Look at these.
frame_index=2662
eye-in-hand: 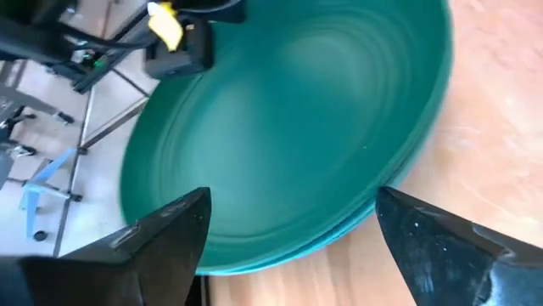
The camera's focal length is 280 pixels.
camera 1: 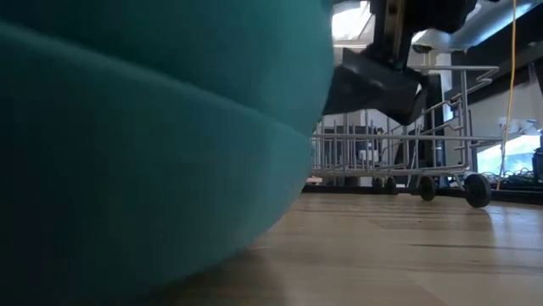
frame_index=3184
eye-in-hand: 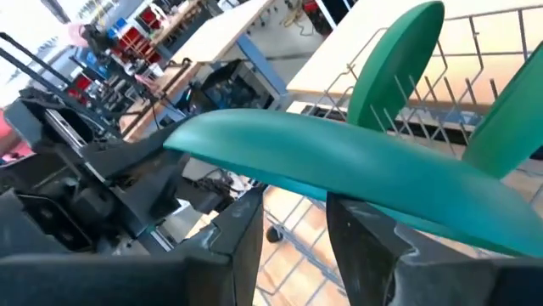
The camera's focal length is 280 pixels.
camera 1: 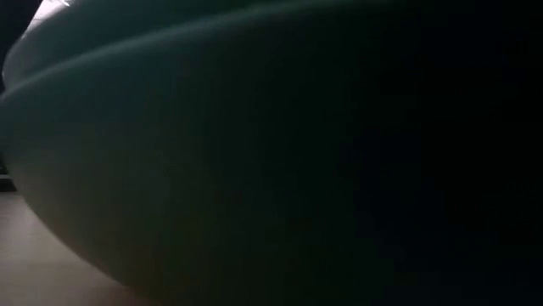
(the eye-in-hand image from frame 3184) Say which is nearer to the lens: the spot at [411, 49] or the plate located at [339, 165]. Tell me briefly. The plate located at [339, 165] is nearer the lens.
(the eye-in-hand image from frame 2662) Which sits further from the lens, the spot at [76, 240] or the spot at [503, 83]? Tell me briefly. I'd go with the spot at [76, 240].
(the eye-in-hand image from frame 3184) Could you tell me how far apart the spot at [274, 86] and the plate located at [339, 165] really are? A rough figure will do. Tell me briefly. Around 239 cm, point to point.
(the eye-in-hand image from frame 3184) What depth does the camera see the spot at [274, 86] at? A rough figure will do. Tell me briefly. Around 243 cm.
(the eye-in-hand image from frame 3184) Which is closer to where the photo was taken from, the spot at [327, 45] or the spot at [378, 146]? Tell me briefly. The spot at [378, 146] is closest.
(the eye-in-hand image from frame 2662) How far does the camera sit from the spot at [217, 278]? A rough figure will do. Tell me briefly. 22 cm or so.
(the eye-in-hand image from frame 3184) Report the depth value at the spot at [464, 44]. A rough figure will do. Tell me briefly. Looks like 60 cm.
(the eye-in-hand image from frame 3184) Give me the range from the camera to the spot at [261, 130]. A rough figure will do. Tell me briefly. It's 11 cm away.
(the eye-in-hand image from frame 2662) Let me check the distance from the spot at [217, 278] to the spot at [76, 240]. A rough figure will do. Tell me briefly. 190 cm
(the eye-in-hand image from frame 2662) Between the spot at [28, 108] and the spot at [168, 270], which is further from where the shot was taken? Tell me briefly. The spot at [28, 108] sits farther back.
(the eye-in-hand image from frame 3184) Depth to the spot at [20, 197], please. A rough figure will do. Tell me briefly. About 16 cm.
